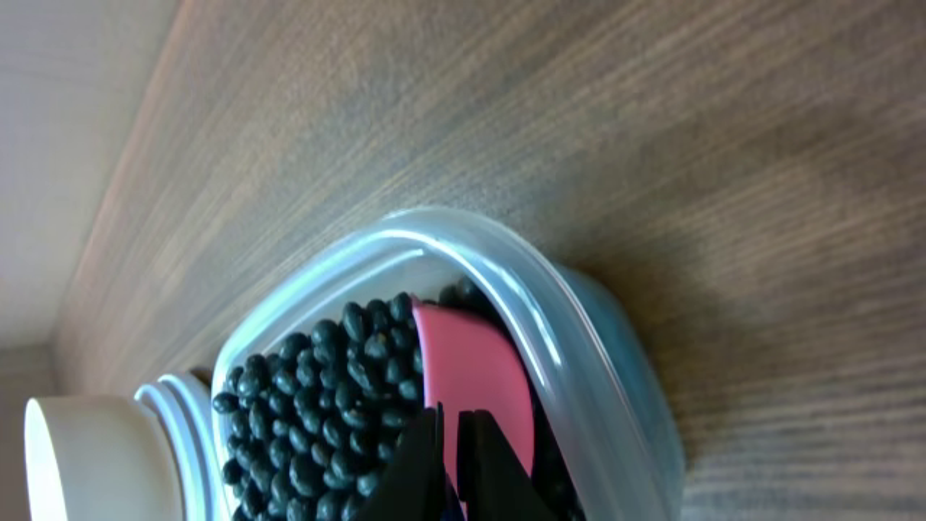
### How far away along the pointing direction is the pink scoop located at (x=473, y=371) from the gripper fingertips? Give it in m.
0.019 meters.

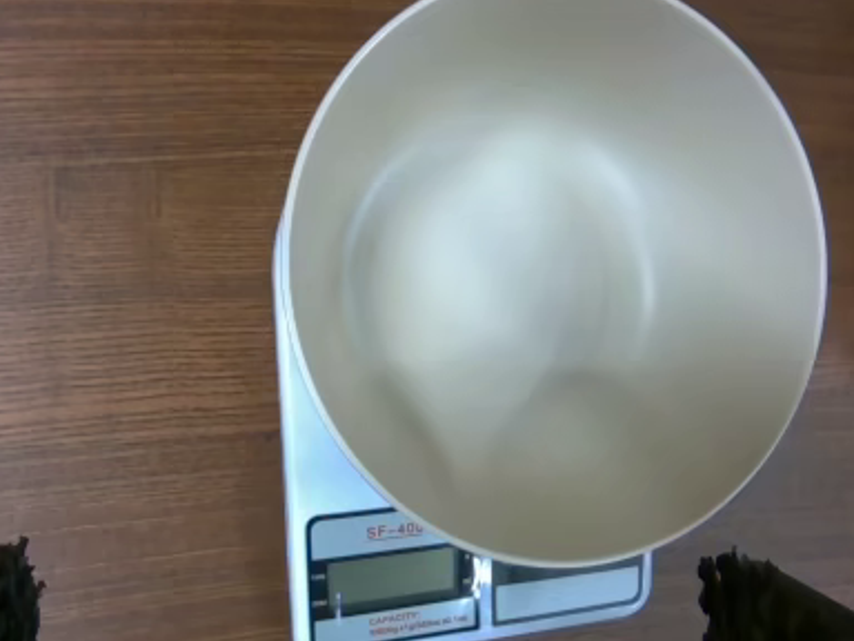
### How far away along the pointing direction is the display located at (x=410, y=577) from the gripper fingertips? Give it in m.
0.138 meters.

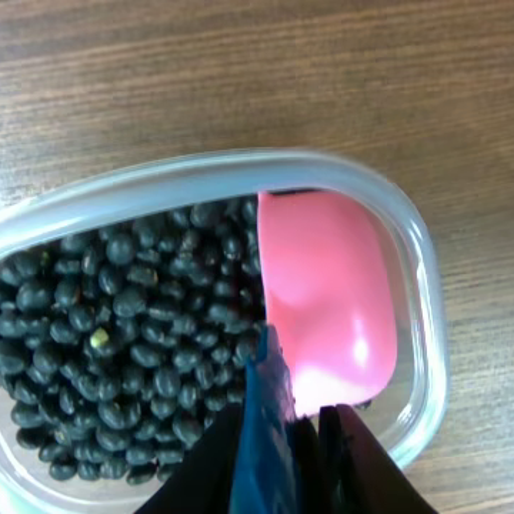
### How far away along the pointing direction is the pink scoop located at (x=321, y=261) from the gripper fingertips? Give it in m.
0.054 meters.

